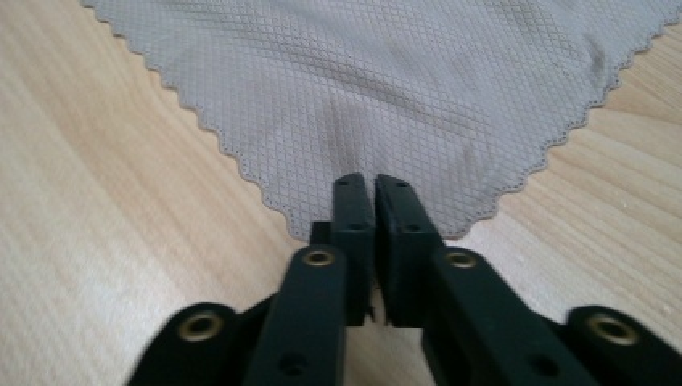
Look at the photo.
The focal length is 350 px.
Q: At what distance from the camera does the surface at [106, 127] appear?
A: 13.0cm
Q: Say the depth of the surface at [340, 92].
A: 13.6cm
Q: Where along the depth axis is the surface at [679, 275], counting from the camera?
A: 10.7cm
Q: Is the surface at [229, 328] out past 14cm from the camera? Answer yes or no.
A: No
